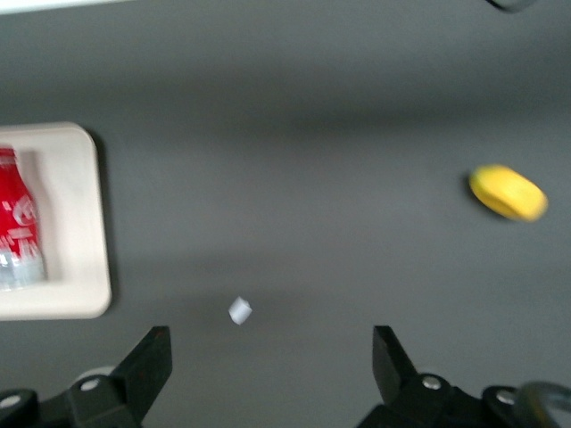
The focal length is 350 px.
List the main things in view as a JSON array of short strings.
["tray", "red and silver container", "small white block", "yellow object", "black gripper jaws"]
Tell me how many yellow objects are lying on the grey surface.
Just one
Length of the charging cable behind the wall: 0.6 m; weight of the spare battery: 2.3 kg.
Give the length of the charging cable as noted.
0.6 m
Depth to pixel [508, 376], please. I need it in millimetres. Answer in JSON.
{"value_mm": 463}
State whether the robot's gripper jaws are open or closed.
The gripper jaws are open, with a wide gap between them.
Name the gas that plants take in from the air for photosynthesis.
Carbon dioxide
